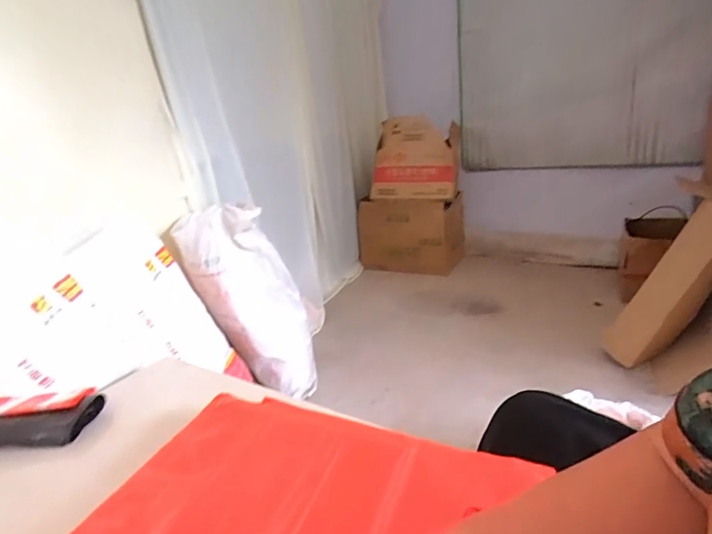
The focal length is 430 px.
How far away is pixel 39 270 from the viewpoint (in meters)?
0.870

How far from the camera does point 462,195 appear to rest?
8.227 feet

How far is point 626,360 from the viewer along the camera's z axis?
1.461 meters

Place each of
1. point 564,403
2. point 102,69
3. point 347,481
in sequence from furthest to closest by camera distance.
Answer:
point 102,69 → point 564,403 → point 347,481

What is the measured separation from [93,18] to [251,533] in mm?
1309

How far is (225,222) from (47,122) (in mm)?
520

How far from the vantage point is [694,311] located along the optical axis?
1.343 meters

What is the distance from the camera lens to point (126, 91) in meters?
1.300

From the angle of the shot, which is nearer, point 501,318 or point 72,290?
point 72,290

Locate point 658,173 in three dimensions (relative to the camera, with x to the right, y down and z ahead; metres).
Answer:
(1.561, -0.482, 2.246)

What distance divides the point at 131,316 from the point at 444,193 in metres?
1.724

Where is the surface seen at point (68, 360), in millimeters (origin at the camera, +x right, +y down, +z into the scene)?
(-585, 190, 885)

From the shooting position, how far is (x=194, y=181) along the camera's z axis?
1514 mm

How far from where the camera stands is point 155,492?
0.517m

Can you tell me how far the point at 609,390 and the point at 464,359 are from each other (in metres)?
0.592

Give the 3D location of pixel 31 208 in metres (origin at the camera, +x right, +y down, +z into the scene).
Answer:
(-0.867, -0.156, 1.163)

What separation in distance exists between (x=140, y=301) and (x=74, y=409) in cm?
36.9

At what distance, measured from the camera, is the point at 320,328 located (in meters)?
2.035

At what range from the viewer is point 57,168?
1207 millimetres

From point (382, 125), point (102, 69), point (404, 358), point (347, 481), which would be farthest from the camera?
point (382, 125)

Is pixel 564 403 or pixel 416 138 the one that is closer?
pixel 564 403

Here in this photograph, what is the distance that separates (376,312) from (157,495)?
166.4 centimetres
